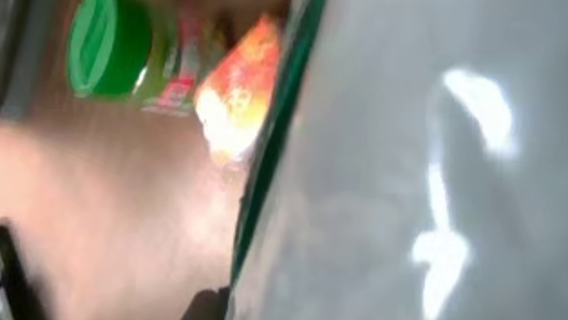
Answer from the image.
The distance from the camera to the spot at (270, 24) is 314 millimeters.
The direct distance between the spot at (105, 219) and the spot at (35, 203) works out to 160 millimeters.
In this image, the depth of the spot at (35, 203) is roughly 591 millimeters.
